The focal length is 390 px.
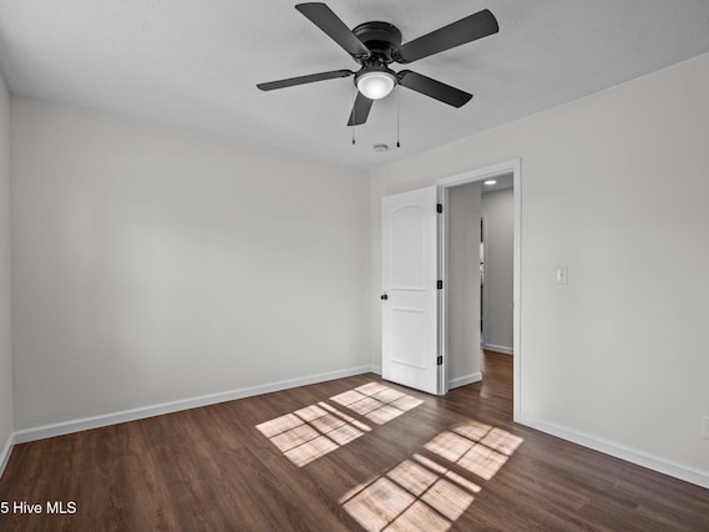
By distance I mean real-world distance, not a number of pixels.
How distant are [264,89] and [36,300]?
237cm

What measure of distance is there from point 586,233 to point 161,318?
3511 millimetres

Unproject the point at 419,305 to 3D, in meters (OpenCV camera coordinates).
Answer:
(0.69, 0.42, 4.11)

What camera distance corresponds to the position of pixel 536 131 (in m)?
3.12

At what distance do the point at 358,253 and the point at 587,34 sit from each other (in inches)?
125

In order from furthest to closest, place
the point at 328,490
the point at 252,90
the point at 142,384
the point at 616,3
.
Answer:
the point at 142,384 > the point at 252,90 > the point at 328,490 > the point at 616,3

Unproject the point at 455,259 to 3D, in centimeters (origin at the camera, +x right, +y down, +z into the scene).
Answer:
(110, -7, 421)

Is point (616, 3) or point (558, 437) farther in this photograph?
point (558, 437)

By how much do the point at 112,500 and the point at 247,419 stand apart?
1238mm

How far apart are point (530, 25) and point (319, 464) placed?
284cm

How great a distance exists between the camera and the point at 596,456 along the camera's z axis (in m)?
2.62

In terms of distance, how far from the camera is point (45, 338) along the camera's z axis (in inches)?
117

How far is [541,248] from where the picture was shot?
3.10 metres

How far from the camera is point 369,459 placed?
8.60 ft

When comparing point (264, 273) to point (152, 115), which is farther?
point (264, 273)

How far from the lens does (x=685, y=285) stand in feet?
7.66

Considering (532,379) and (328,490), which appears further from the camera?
(532,379)

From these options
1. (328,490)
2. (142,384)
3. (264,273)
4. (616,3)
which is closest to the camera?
(616,3)

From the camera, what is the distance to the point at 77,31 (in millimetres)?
2135

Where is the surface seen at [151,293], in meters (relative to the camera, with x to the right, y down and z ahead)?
(-1.75, 0.24, 3.41)

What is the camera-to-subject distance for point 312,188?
14.6ft

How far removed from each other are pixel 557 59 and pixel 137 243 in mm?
3391

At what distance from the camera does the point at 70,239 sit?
10.1ft
